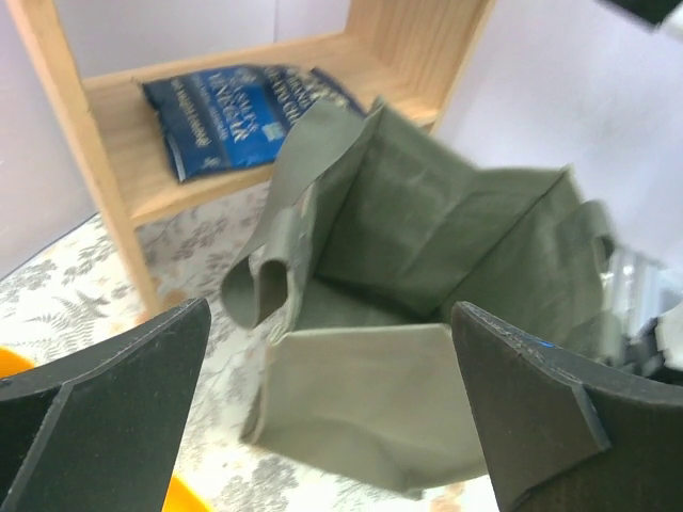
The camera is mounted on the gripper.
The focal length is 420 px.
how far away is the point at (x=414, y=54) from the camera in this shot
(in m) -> Estimated at 0.505 m.
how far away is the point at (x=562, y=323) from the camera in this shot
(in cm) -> Roughly 33.0 cm from the viewpoint.
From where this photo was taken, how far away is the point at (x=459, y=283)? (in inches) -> 19.7 in, roughly.
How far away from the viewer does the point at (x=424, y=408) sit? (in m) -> Estimated at 0.311 m.
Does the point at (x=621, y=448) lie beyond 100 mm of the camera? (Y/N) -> N.
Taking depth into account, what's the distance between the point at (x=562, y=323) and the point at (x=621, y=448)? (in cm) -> The distance is about 30.3 cm.
